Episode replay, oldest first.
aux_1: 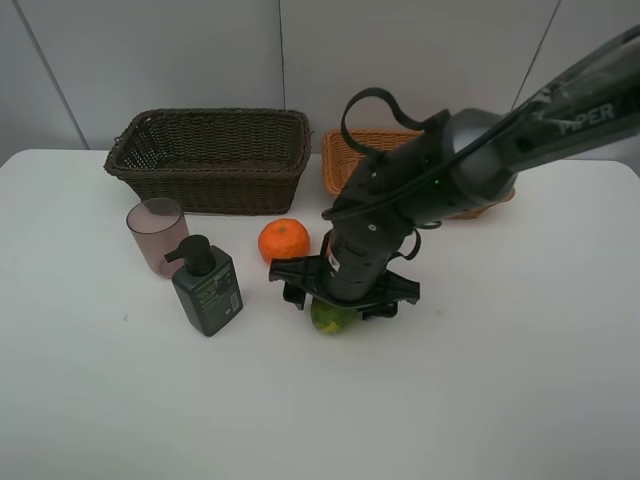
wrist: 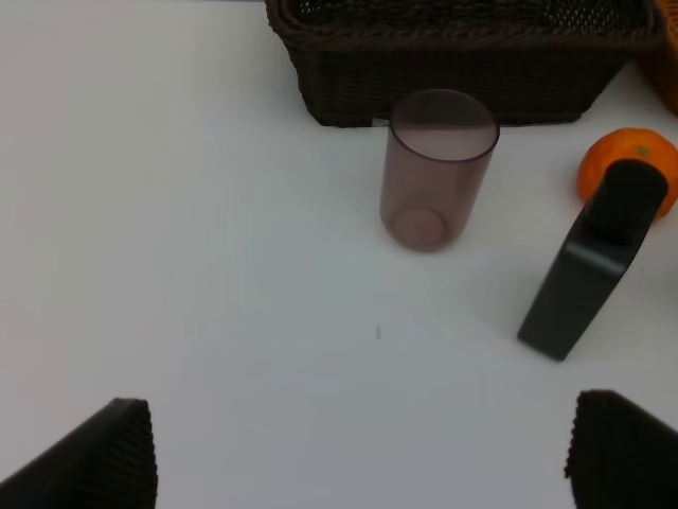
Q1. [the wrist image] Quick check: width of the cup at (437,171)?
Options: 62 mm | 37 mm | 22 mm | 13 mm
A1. 62 mm

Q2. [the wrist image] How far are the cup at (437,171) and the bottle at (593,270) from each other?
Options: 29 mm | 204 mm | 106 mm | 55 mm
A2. 106 mm

